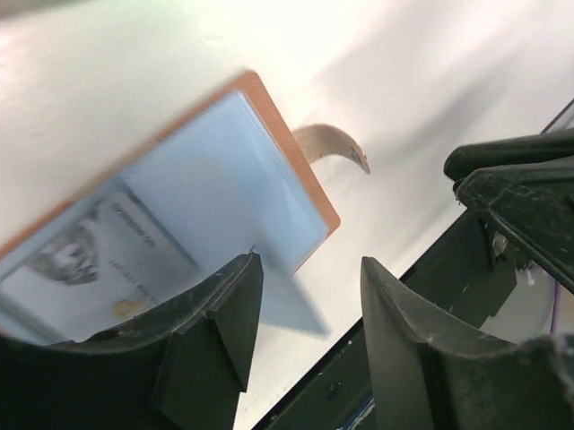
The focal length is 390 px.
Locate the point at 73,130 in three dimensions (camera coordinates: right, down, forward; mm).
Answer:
(-83, -33, 160)

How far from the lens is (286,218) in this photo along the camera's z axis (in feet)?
0.714

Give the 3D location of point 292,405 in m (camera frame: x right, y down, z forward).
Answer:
(0.004, 0.125, 0.252)

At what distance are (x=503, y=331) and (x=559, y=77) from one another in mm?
291

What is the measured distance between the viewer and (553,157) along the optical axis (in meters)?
0.148

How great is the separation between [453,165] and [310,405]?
0.190 m

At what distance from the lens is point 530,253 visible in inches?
5.26

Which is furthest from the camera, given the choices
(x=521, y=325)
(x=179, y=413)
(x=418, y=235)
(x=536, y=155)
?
(x=521, y=325)

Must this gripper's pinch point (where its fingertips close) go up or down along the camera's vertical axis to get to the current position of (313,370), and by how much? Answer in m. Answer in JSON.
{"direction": "down", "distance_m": 0.087}

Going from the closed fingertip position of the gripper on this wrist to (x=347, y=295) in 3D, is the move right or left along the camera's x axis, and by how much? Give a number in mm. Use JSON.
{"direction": "right", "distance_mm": 33}

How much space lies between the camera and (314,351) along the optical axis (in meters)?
0.257

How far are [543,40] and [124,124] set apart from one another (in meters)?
0.408

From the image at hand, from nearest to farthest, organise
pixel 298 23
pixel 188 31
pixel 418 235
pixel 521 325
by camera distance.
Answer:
1. pixel 188 31
2. pixel 298 23
3. pixel 418 235
4. pixel 521 325

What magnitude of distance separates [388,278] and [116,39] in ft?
0.468

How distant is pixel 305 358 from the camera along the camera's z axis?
0.253 meters

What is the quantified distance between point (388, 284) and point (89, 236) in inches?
4.97

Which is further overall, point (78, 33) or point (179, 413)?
point (78, 33)

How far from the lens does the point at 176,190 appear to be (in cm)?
18.3

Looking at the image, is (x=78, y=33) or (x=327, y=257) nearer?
(x=78, y=33)

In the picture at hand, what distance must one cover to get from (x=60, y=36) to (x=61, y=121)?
3.1 cm

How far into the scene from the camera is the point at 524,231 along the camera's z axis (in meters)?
0.133

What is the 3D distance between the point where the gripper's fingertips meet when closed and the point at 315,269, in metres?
0.098

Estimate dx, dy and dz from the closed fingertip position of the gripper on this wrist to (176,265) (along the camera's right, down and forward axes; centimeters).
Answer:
(-6.1, 0.6, 4.0)

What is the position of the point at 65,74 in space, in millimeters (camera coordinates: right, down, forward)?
(-84, -53, 156)

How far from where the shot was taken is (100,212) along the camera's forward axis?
169 mm

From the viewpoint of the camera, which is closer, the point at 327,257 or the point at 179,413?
the point at 179,413

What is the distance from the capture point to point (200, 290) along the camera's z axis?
105mm
